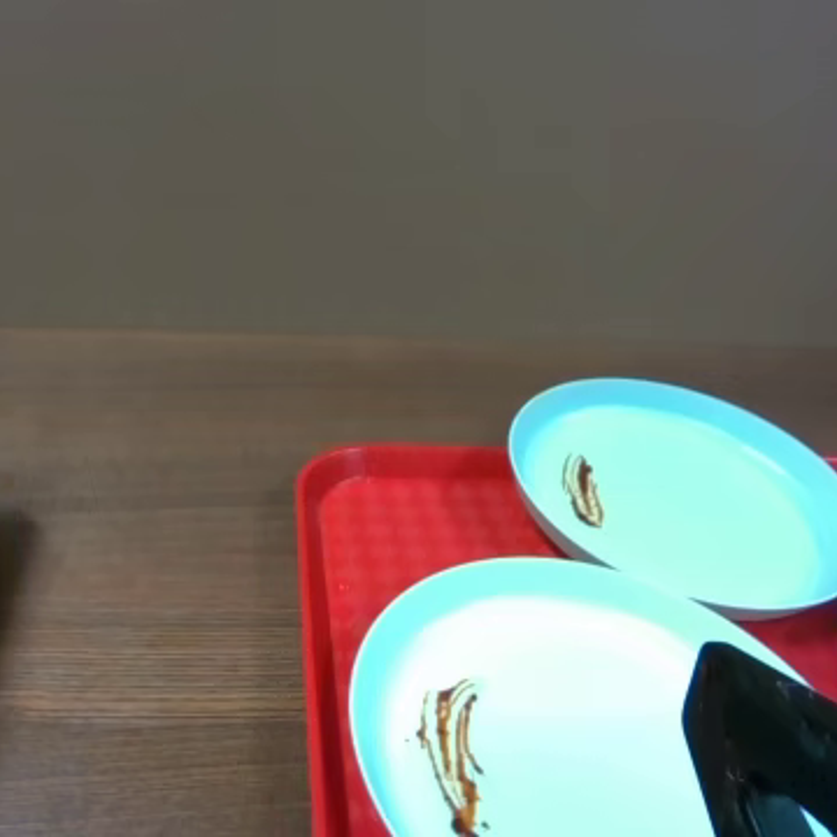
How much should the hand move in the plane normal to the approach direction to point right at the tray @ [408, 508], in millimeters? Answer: Move 50 millimeters right and 146 millimeters down.
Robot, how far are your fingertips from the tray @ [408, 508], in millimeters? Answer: Around 310 millimeters to the tray @ [408, 508].
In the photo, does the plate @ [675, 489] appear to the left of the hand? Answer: Nope
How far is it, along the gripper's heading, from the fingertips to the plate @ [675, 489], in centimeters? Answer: The plate @ [675, 489]: 29.0 centimeters.
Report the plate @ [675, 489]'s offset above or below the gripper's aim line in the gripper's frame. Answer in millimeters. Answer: The gripper should go 147 millimeters down.
